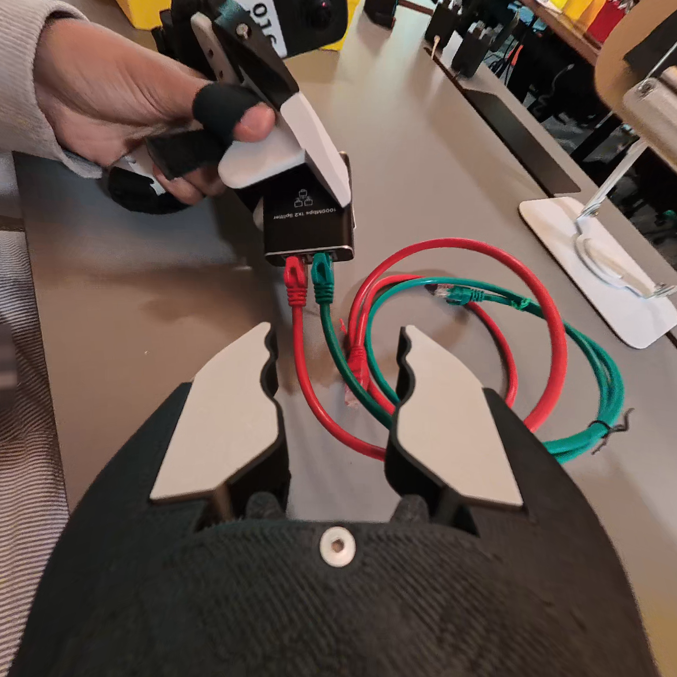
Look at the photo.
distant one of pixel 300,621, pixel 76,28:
pixel 76,28
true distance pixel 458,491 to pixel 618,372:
7.3 inches
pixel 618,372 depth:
7.1 inches
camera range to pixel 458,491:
2.5 inches
